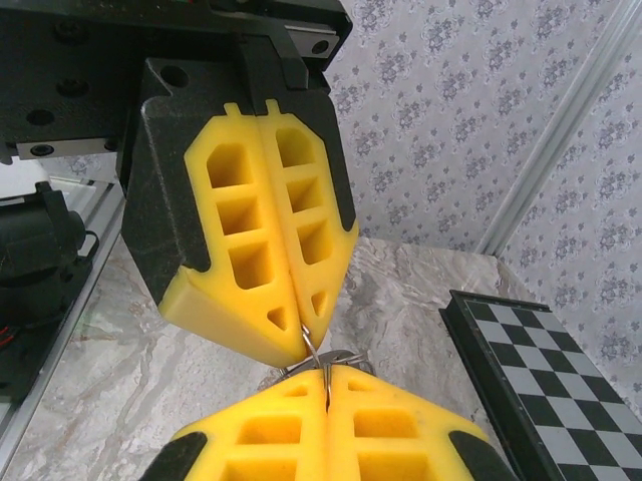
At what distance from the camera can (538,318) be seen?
23.38 inches

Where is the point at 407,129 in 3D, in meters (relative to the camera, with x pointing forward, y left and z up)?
(0.699, -0.153, 0.199)

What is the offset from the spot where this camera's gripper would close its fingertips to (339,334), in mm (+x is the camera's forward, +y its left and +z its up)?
(418, -21, -86)

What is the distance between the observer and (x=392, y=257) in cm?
71.3

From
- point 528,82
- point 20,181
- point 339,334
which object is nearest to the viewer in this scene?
point 20,181

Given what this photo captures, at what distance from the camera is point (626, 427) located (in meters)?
0.450

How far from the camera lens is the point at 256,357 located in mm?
105

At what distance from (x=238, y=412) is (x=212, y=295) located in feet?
0.083

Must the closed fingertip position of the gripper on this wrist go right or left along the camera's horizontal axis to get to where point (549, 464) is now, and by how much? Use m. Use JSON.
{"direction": "right", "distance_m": 0.222}

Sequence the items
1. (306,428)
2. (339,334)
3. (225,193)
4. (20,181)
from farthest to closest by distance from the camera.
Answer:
(339,334) → (20,181) → (225,193) → (306,428)

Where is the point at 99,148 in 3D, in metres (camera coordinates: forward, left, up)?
(0.116, 0.067, 0.028)

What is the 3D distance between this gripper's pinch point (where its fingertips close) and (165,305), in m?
0.045

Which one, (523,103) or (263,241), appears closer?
(263,241)

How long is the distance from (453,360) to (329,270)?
1.581ft

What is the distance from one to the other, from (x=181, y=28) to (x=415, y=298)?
0.581 m

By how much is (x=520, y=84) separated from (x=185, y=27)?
2.427ft

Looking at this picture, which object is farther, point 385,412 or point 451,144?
point 451,144

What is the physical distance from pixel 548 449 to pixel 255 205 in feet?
1.469

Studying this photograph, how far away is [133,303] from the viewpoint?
46.3 centimetres

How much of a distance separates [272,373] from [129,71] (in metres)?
0.387

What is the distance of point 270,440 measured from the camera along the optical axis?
0.074 metres

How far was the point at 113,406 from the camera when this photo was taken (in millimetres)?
356

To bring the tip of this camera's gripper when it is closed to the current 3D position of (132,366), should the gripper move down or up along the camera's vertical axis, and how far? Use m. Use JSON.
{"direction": "down", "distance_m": 0.092}

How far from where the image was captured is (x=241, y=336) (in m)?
0.096

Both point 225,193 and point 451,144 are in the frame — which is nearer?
point 225,193

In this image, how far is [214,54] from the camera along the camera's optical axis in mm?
102

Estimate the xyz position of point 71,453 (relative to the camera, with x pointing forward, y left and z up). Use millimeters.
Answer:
(316, 204, -173)
